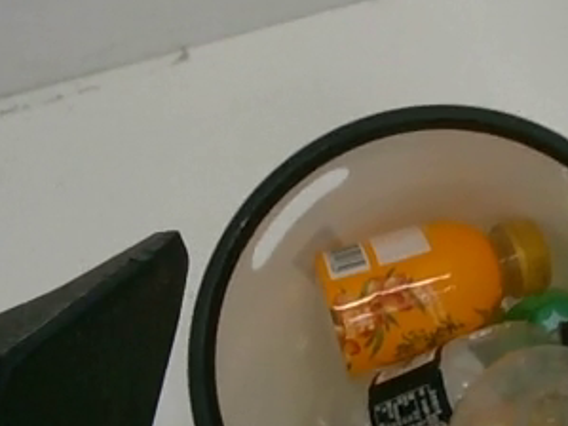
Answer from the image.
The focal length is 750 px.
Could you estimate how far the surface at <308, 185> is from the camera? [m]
About 0.334 m.

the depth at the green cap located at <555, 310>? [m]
About 0.336 m.

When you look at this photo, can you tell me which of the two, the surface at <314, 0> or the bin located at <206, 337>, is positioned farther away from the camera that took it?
The surface at <314, 0>.

